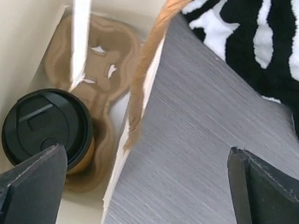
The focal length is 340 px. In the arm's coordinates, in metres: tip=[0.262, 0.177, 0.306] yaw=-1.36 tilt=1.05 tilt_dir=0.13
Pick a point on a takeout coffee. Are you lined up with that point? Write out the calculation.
Takeout coffee: at (46, 128)
Going straight down, the gripper lands at: (117, 166)
Gap right in the image ≈ -0.074 m
Gap up in the image ≈ 0.033 m
Image right, in the arm's axes = (cos(yaw), sin(yaw)) = (cos(-1.36), sin(-1.36)) = (0.209, -0.978)
Image up, in the arm's axes = (-sin(yaw), cos(yaw)) = (0.978, 0.209)
Move = gap right × image right + gap up × image up = -0.074 × (0.209, -0.978) + 0.033 × (0.978, 0.209) = (0.017, 0.079) m
Goal = tip + move = (0.262, 0.177) + (0.017, 0.079) = (0.279, 0.256) m
Distance to move = √(0.017² + 0.079²) = 0.081 m
Lined up (within 0.02 m)? 0.081 ≥ 0.02, so no
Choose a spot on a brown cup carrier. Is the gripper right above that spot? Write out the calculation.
Brown cup carrier: at (93, 51)
Going straight down, the gripper lands at: (117, 166)
Gap right in the image ≈ -0.035 m
Gap up in the image ≈ 0.141 m
Image right, in the arm's axes = (cos(yaw), sin(yaw)) = (cos(-1.36), sin(-1.36)) = (0.209, -0.978)
Image up, in the arm's axes = (-sin(yaw), cos(yaw)) = (0.978, 0.209)
Move = gap right × image right + gap up × image up = -0.035 × (0.209, -0.978) + 0.141 × (0.978, 0.209) = (0.131, 0.064) m
Goal = tip + move = (0.262, 0.177) + (0.131, 0.064) = (0.393, 0.241) m
Distance to move = √(0.131² + 0.064²) = 0.146 m
Lined up (within 0.02 m)? 0.146 ≥ 0.02, so no
